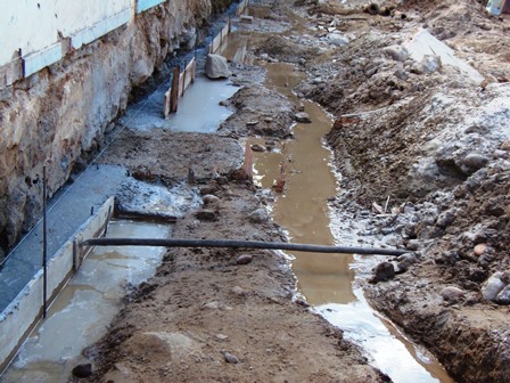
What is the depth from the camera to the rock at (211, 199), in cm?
516.8
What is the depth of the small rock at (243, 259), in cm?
420.2
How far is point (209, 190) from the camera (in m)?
5.34
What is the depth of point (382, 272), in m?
4.13
